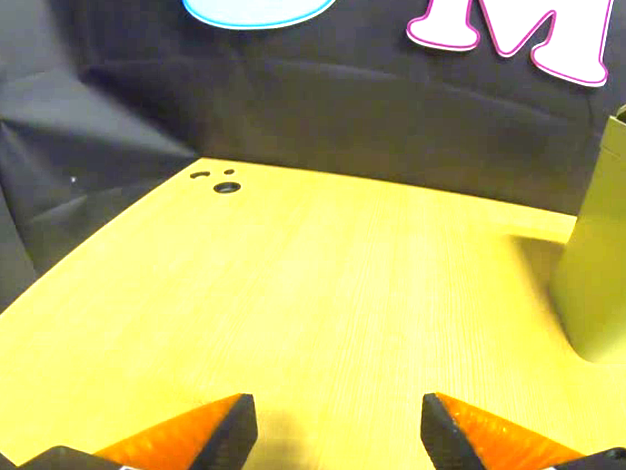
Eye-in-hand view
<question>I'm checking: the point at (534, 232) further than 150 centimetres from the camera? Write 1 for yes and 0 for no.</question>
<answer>0</answer>
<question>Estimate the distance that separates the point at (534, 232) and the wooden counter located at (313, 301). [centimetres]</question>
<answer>about 46.7 centimetres</answer>
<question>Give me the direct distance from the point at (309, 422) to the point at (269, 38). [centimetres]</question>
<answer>about 62.9 centimetres</answer>
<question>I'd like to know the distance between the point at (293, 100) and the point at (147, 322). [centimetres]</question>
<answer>about 48.6 centimetres</answer>
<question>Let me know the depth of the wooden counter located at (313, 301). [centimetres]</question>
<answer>about 42.0 centimetres</answer>
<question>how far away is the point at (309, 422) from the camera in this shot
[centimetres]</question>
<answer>about 27.8 centimetres</answer>
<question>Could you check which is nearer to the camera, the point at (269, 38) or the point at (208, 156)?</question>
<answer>the point at (269, 38)</answer>
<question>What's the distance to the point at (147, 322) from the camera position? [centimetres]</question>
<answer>about 37.1 centimetres</answer>
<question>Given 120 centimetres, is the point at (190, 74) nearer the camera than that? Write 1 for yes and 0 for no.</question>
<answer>1</answer>
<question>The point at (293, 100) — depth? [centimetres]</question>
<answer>about 61.3 centimetres</answer>
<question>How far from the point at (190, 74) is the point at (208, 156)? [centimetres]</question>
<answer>about 21.9 centimetres</answer>
